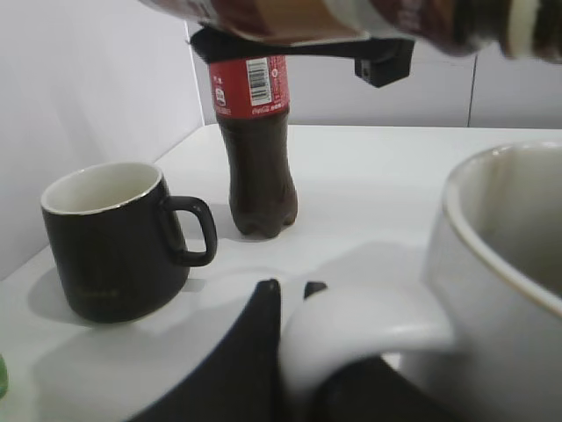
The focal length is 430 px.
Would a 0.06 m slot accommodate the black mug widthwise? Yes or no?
No
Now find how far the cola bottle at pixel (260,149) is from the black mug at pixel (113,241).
0.129 m
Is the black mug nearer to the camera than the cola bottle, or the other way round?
The black mug
